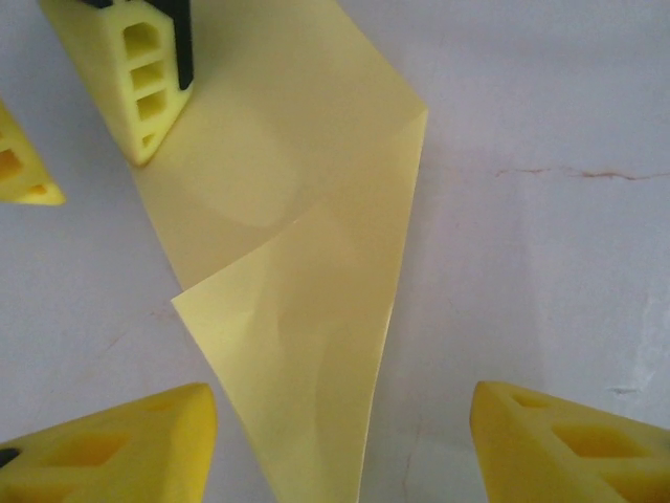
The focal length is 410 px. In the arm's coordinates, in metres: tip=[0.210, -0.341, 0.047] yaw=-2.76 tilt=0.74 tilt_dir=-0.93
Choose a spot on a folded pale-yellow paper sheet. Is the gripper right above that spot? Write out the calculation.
Folded pale-yellow paper sheet: at (314, 262)
Going straight down, the gripper lands at: (365, 394)
Error right in the image ~ -0.015 m
Error up in the image ~ 0.040 m
Image right, in the arm's axes = (cos(yaw), sin(yaw)) = (cos(-2.76), sin(-2.76)) = (-0.928, -0.372)
Image up, in the arm's axes = (-sin(yaw), cos(yaw)) = (0.372, -0.928)
Move = error right * image right + error up * image up = -0.015 * (-0.928, -0.372) + 0.040 * (0.372, -0.928) = (0.029, -0.032) m
New position = tip + move = (0.210, -0.341) + (0.029, -0.032) = (0.239, -0.373) m
Length of the move = sqrt(0.029**2 + (-0.032)**2) = 0.043 m
Lined up (within 0.02 m)? 0.043 >= 0.02, so no
